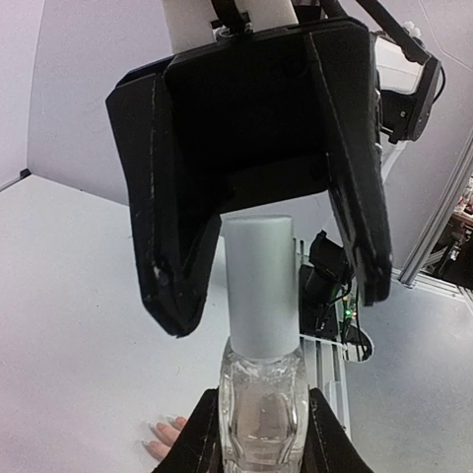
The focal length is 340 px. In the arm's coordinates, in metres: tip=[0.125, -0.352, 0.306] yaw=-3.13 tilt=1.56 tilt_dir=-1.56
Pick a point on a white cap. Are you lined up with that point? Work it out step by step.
White cap: pixel (259, 241)
Spot straight below the gripper: (266, 400)
Gap right in the image: about -0.017 m
Gap up in the image: about -0.001 m
Image right, in the arm's axes = (cos(yaw), sin(yaw)) = (cos(-3.13), sin(-3.13)) = (-1.000, -0.012)
Image up, in the arm's axes = (-sin(yaw), cos(yaw)) = (0.012, -1.000)
Move = gap right * image right + gap up * image up = -0.017 * (-1.000, -0.012) + (-0.001) * (0.012, -1.000) = (0.017, 0.001) m
Goal = tip + move = (0.125, -0.352) + (0.017, 0.001) = (0.142, -0.351) m
Length of the move = sqrt(0.017^2 + 0.001^2) = 0.017 m
Lined up (within 0.02 m)? 0.017 < 0.02, so yes
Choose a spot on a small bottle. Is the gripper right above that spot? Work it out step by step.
Small bottle: pixel (264, 388)
Spot straight below the gripper: (266, 400)
Gap right in the image: about -0.007 m
Gap up in the image: about -0.015 m, ignoring height (the point only appears above the landing spot because of the viewpoint)
Image right, in the arm's axes = (cos(yaw), sin(yaw)) = (cos(-3.13), sin(-3.13)) = (-1.000, -0.012)
Image up, in the arm's axes = (-sin(yaw), cos(yaw)) = (0.012, -1.000)
Move = gap right * image right + gap up * image up = -0.007 * (-1.000, -0.012) + (-0.015) * (0.012, -1.000) = (0.007, 0.015) m
Goal = tip + move = (0.125, -0.352) + (0.007, 0.015) = (0.132, -0.337) m
Length of the move = sqrt(0.007^2 + 0.015^2) = 0.017 m
Lined up (within 0.02 m)? 0.017 < 0.02, so yes
